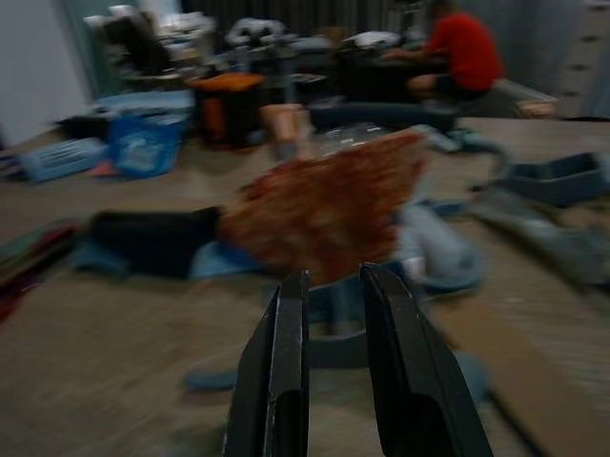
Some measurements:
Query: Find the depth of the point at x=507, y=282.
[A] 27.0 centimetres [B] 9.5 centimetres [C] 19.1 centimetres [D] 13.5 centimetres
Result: [A]
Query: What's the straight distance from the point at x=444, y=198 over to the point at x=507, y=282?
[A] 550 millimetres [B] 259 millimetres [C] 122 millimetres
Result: [C]
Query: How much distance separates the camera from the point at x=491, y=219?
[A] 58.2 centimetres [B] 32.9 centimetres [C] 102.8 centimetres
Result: [B]
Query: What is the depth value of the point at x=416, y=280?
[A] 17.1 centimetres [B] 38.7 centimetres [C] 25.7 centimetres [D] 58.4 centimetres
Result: [C]
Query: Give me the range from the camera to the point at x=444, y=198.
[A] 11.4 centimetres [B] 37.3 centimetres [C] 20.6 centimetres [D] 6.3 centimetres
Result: [B]
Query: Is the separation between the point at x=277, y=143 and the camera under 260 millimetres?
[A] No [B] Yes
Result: [A]
